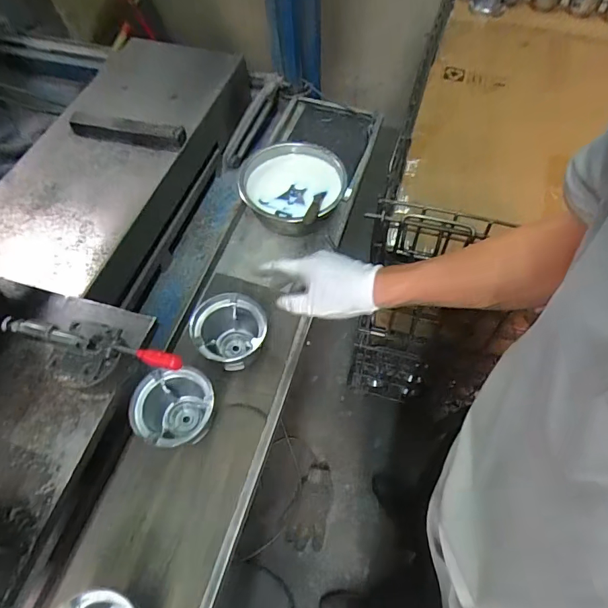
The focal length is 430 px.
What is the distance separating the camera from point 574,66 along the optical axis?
96.7 centimetres

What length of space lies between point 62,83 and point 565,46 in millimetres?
1195

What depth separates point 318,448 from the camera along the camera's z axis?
51.13 inches

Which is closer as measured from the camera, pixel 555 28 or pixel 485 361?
pixel 485 361

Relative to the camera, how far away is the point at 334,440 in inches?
51.90

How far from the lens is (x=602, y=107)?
3.071 feet

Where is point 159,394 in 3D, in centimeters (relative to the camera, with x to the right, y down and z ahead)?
(-18.5, 11.6, 55.2)

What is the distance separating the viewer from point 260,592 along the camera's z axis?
3.605 feet

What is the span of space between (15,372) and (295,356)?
32.6 centimetres

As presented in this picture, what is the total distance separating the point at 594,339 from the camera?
0.224 metres

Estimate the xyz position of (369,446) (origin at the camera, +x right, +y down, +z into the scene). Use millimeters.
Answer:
(203, 438, 1309)

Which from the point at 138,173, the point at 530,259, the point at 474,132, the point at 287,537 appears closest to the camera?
the point at 530,259

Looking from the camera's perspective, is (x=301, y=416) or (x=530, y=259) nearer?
(x=530, y=259)

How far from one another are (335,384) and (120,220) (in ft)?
3.088

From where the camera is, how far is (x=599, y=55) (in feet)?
3.164

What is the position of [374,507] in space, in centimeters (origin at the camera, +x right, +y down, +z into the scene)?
(20.5, 58.6, 122.3)

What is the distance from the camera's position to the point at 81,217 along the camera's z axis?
0.642 metres

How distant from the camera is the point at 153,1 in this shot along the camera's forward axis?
1.858 meters

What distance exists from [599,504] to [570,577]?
4.0 centimetres

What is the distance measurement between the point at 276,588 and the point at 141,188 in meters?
1.037

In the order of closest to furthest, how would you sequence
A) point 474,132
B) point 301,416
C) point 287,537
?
point 474,132
point 287,537
point 301,416

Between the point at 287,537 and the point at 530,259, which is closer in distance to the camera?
the point at 530,259

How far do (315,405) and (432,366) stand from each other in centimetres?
45.0
